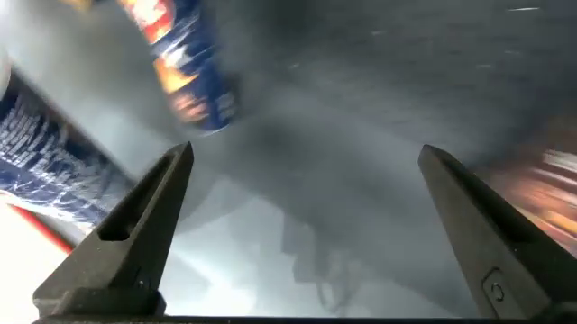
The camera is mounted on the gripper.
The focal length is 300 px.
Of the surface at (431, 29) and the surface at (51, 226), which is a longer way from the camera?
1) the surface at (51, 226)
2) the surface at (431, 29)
1) the surface at (51, 226)
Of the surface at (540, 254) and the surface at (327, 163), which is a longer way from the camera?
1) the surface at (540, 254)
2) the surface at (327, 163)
2) the surface at (327, 163)
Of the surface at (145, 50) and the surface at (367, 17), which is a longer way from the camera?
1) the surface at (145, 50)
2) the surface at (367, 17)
1) the surface at (145, 50)
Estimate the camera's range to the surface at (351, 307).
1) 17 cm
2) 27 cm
2) 27 cm
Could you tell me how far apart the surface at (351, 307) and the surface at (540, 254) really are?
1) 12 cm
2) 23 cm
2) 23 cm
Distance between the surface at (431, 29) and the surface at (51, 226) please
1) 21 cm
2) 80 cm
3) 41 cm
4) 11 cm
3) 41 cm
